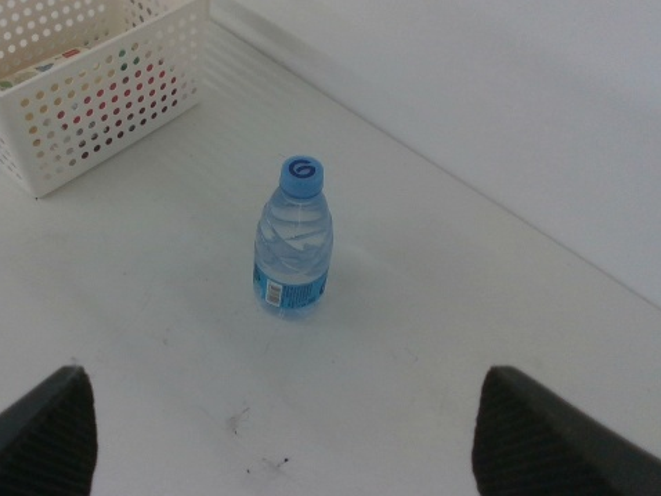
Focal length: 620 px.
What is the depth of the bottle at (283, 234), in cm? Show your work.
Physical size ≈ 6.1 cm
Edge pixels: (257, 230), (332, 242)
Apparent size = √((332 − 257)² + (242 − 230)²) = 76 px
Distance = focal length × physical size / apparent size = 620 × 6.1 / 76 = 49.8 cm
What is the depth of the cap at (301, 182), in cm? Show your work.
Physical size ≈ 3.0 cm
Edge pixels: (301, 156), (301, 198)
Apparent size = 198 − 156 = 42 px
Distance = focal length × physical size / apparent size = 620 × 3.0 / 42 = 44.3 cm
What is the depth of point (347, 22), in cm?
69.5
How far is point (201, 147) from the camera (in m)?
0.698
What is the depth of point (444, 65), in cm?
63.3
